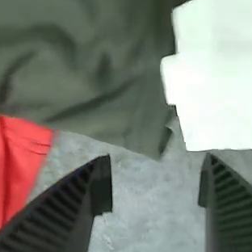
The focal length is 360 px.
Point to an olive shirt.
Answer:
(21, 14)

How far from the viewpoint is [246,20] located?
0.19 m

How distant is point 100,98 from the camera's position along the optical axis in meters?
0.19

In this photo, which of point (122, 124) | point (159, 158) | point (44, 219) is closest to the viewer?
point (44, 219)

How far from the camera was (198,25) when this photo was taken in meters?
0.20

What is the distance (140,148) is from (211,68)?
0.06m

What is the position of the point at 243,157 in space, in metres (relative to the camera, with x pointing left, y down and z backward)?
(-0.072, 0.019, -0.223)

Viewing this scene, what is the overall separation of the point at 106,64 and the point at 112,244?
0.12 meters

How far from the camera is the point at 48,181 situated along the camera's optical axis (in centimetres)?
23.5

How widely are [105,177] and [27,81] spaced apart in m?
0.10

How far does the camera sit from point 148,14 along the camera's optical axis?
0.19 m

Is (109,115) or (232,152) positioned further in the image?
(232,152)

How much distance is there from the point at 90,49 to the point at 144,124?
5.1 centimetres

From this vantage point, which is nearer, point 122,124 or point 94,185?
point 94,185

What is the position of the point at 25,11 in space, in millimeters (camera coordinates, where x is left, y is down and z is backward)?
(55, -63, -198)

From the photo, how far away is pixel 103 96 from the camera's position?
19.0cm

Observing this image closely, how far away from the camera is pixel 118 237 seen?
243 millimetres

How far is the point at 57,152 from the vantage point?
229 mm
